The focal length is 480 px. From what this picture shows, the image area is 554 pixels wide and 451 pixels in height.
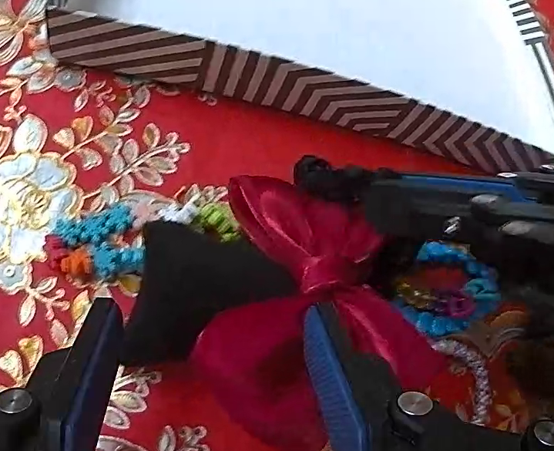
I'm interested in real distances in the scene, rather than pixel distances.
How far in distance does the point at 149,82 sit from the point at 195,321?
0.429 feet

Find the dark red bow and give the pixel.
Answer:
(295, 291)

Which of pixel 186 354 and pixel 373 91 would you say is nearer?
pixel 186 354

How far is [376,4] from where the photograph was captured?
310 mm

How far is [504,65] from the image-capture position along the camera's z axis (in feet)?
1.10

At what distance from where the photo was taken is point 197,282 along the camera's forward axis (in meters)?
0.15

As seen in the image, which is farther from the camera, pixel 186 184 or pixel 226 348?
pixel 186 184

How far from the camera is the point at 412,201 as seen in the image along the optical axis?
0.16 m

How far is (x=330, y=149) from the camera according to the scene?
0.24m

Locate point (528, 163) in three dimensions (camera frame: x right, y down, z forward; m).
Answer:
(0.152, -0.035, 0.254)

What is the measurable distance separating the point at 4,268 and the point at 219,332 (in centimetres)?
10.3

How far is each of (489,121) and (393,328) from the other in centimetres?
20.5

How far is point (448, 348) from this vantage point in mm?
207

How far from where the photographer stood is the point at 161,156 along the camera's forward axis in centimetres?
21.0

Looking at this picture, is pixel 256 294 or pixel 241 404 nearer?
pixel 241 404

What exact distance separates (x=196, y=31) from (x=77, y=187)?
0.380 ft

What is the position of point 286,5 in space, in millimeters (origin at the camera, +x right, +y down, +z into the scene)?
(9, -139, 279)

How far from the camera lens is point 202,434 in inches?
6.58

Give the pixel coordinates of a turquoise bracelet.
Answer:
(449, 291)
